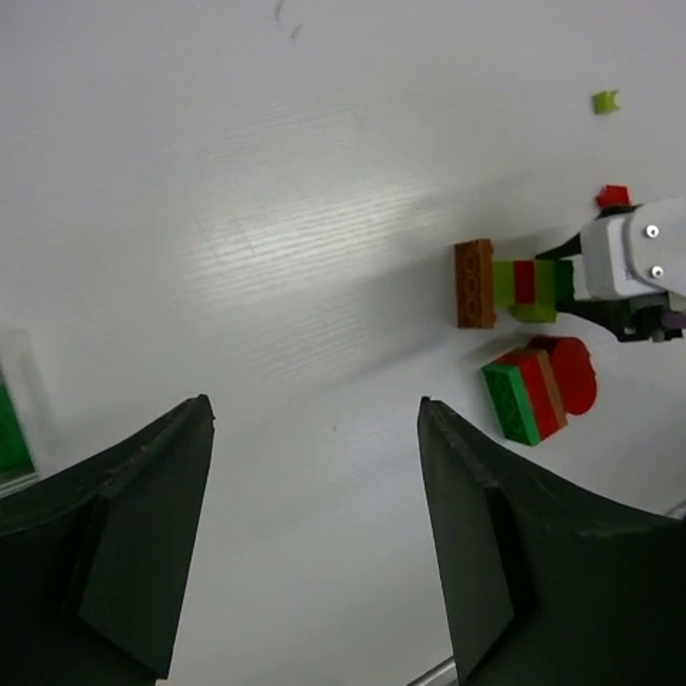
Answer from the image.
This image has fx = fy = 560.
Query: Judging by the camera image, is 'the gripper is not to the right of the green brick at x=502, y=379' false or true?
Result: true
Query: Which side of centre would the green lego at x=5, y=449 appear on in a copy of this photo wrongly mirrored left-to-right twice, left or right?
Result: left
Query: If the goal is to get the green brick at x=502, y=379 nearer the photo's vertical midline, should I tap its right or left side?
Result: right
